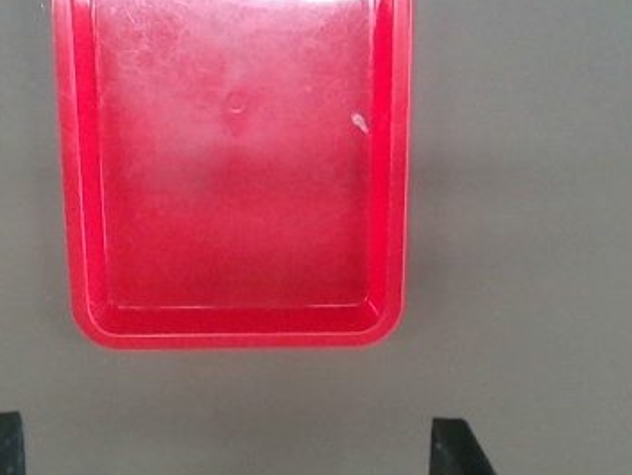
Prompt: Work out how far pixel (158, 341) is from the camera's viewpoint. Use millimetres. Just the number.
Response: 560

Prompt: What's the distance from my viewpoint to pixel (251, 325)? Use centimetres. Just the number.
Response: 57.1

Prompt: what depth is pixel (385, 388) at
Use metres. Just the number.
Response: 0.614

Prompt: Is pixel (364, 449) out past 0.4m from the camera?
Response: yes

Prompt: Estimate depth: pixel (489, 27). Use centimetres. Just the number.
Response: 53.8

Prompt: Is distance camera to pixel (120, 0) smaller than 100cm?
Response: yes

